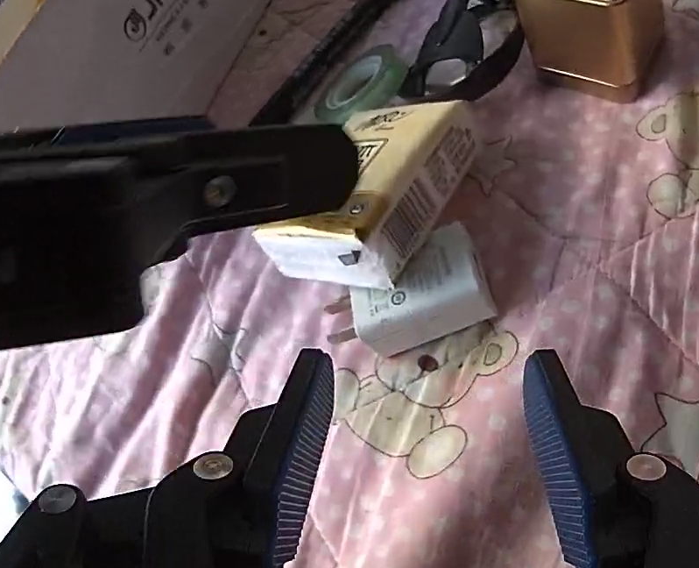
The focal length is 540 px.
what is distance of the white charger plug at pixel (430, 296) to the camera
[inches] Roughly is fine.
The camera is 6 in from the white charger plug at pixel (430, 296).

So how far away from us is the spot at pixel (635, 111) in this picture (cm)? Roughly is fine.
Roughly 17 cm from the viewpoint.

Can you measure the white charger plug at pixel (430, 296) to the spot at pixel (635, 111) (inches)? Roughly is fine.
I'd say 4 in.

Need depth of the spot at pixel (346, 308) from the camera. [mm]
The depth is 199 mm.

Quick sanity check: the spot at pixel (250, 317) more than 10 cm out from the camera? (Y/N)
Y

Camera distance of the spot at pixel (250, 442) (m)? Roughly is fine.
0.09 m from the camera.

